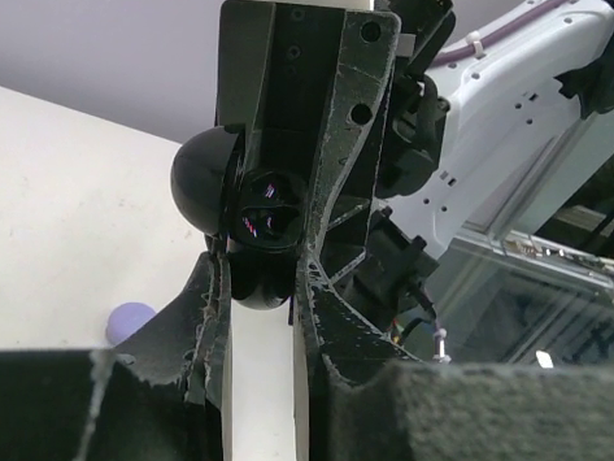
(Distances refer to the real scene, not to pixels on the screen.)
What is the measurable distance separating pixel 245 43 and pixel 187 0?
0.564m

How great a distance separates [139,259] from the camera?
0.561 meters

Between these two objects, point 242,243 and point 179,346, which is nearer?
point 179,346

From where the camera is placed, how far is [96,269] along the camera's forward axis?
52.8cm

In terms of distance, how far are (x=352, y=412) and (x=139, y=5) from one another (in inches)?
29.95

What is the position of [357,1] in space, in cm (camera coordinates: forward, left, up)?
(21.1, -2.1, 9.6)

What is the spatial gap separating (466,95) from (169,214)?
40.3 cm

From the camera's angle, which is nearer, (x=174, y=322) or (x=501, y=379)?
(x=501, y=379)

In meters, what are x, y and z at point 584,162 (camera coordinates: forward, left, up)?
(0.785, -0.414, 0.102)

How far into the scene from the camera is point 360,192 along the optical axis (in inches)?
8.52

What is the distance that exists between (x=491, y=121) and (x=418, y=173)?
142mm

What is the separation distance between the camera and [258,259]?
130 millimetres

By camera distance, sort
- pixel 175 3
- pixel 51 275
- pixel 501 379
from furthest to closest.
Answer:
1. pixel 175 3
2. pixel 51 275
3. pixel 501 379

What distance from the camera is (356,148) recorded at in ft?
0.606

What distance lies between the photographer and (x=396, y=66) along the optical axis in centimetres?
28.8

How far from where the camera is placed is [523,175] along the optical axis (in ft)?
2.659

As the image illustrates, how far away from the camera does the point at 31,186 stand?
58.6 centimetres

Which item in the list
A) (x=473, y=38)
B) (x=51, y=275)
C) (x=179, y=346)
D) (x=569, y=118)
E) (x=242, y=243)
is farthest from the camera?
(x=51, y=275)

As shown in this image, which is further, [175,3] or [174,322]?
[175,3]

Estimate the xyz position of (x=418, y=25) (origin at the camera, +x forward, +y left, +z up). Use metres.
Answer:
(0.274, -0.060, 0.111)

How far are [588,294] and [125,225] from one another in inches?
29.30

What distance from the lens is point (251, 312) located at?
558 millimetres

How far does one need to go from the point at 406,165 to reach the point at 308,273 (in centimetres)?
22.6
